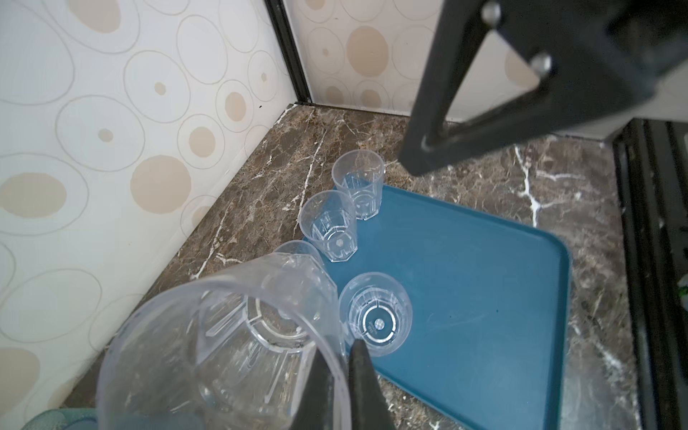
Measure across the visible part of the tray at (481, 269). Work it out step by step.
Physical size ≈ 27.2 cm
Opposite edges: (425, 402), (479, 211)
Size in the image = √((479 − 425)² + (402 − 211)²) = 198 px
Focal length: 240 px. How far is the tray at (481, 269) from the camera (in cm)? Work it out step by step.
Depth = focal length × physical size / size in the image = 240 × 27.2 / 198 = 33.0 cm
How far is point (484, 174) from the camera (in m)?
0.444
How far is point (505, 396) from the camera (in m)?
0.281
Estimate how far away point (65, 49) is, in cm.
31.3
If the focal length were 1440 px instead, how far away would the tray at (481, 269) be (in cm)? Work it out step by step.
Depth = focal length × physical size / size in the image = 1440 × 27.2 / 198 = 197.8 cm
